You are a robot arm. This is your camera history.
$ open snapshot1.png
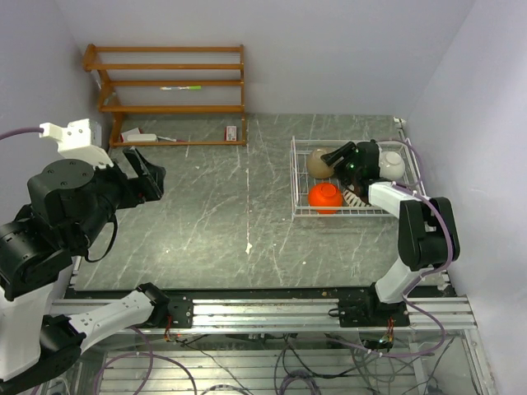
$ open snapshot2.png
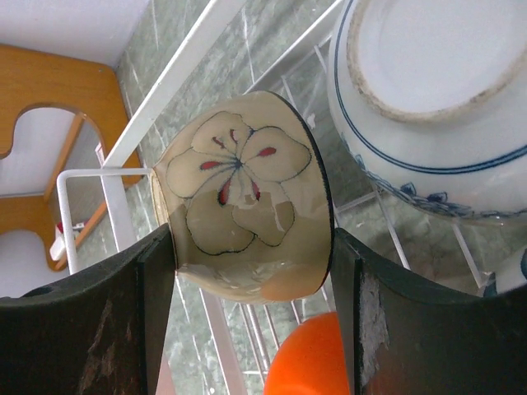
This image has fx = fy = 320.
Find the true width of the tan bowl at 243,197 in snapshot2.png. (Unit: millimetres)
The tan bowl at 243,197 in snapshot2.png: about 64 millimetres.

